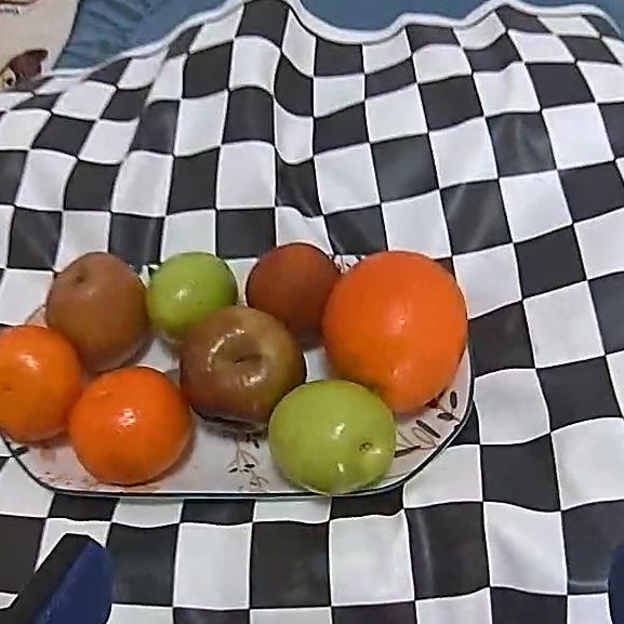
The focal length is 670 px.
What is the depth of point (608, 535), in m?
0.287
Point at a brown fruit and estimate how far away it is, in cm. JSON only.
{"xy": [94, 304], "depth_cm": 35.3}
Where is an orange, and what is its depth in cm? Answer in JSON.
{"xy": [395, 323], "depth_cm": 32.4}
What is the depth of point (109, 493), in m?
0.329
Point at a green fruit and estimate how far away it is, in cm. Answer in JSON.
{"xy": [329, 436], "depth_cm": 30.2}
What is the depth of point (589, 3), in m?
1.039
